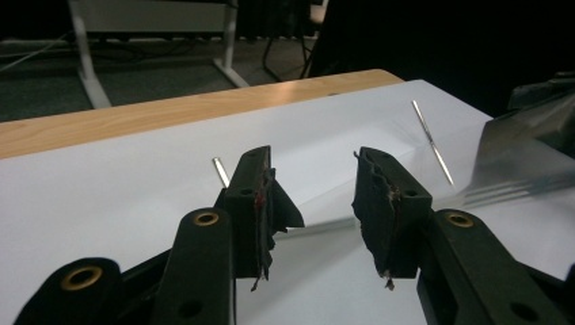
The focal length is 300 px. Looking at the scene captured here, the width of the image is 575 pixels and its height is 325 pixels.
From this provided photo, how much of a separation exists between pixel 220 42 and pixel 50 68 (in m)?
1.126

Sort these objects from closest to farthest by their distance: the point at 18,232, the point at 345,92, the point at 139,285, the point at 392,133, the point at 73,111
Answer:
the point at 139,285 → the point at 18,232 → the point at 392,133 → the point at 345,92 → the point at 73,111

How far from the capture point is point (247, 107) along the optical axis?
0.434 metres

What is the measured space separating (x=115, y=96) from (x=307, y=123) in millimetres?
1362

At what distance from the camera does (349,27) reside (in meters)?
1.402

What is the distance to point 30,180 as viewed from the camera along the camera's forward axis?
0.233 m

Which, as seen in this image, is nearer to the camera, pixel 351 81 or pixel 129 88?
pixel 351 81

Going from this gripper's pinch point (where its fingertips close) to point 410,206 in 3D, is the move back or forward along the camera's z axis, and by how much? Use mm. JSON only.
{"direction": "back", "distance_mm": 39}

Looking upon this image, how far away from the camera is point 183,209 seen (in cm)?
24.6

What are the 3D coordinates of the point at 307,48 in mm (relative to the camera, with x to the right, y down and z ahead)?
(155, -911, 2328)

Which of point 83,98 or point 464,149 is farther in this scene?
point 83,98

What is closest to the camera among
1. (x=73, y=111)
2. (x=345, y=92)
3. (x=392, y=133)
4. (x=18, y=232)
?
(x=18, y=232)

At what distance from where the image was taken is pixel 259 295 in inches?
8.05

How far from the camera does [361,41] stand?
134.9cm

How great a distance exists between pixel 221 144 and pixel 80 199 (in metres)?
0.140

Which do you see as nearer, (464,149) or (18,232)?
(18,232)

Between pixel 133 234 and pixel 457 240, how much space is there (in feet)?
0.721

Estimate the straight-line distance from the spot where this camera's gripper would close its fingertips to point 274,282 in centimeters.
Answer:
13.5

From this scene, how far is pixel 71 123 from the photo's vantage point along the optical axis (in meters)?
0.321

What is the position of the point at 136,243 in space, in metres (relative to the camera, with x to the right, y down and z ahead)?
(-0.110, 0.059, 0.214)

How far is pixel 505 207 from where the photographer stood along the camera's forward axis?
0.351 metres

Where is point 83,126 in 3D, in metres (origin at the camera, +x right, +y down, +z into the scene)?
(-0.225, -0.040, 0.323)

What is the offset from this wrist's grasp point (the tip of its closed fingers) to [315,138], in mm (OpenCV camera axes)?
(25, -33, 263)

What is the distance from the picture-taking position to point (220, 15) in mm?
1702

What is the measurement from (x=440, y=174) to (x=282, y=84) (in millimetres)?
292

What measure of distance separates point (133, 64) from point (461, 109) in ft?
5.715

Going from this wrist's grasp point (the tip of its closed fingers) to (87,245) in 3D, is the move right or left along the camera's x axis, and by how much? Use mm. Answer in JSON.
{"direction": "left", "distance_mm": 149}
